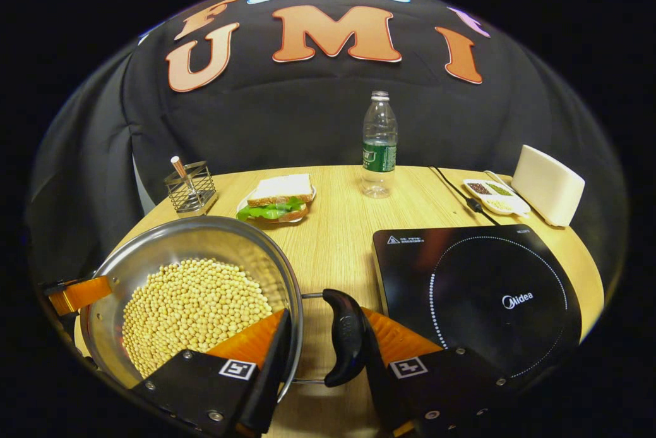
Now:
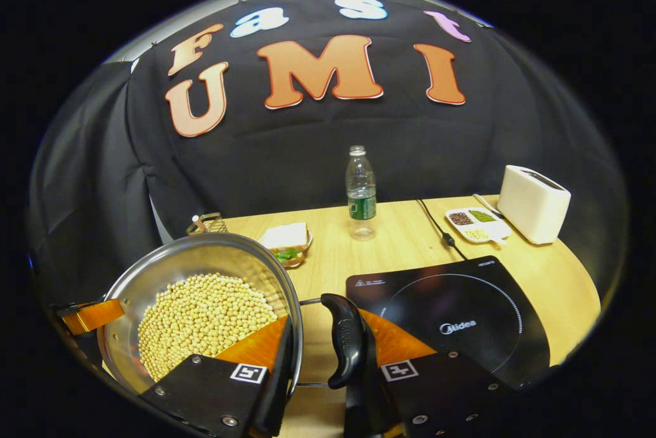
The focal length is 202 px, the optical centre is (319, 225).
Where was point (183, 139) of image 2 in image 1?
[176, 94]
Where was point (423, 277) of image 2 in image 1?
[466, 237]
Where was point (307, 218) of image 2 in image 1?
[309, 173]
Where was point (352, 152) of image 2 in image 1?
[374, 96]
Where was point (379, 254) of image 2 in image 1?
[399, 213]
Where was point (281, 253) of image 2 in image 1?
[280, 204]
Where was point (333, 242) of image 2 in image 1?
[341, 198]
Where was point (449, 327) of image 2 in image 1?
[511, 299]
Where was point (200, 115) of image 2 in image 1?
[199, 70]
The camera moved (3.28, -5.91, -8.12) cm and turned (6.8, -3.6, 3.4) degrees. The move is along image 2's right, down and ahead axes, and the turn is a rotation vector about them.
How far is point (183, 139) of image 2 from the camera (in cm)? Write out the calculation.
Match in image 1: (176, 94)
Lens distortion: too large to triangulate
Estimated depth ≈ 57.4 cm
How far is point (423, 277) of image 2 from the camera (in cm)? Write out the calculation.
Match in image 1: (466, 237)
Lens distortion: too large to triangulate
Estimated depth ≈ 26.0 cm
